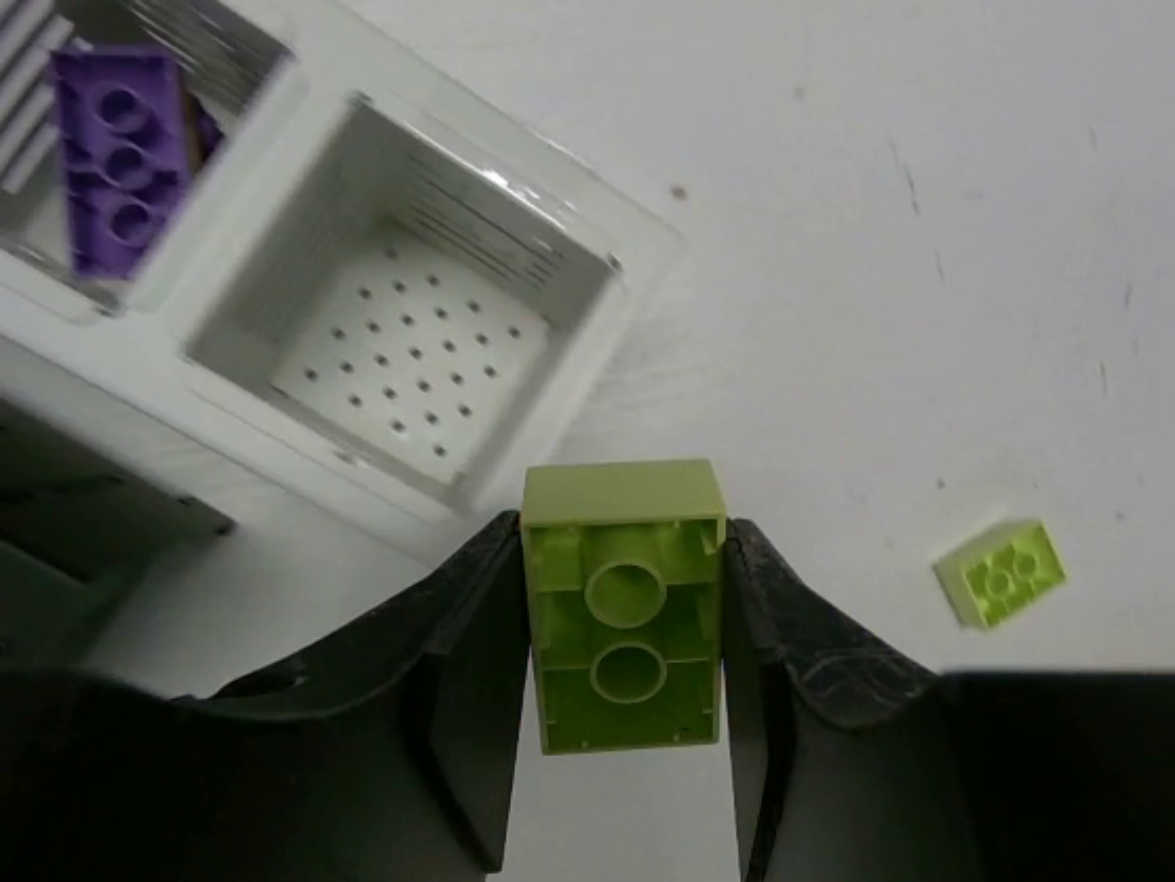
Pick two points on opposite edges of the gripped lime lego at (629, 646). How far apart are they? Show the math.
Physical size ≈ 4.9 cm
Edges: (622, 465), (633, 747)
Size in pixels = √((633 - 622)² + (747 - 465)²) = 282 px
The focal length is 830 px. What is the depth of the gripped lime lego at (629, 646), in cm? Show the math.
Depth = focal length · physical size / size in pixels = 830 · 4.9 / 282 = 14.4 cm
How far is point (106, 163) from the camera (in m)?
0.23
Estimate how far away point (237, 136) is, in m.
0.19
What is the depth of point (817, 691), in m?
0.07
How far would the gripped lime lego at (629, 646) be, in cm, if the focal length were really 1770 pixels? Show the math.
Depth = focal length · physical size / size in pixels = 1770 · 4.9 / 282 = 30.8 cm
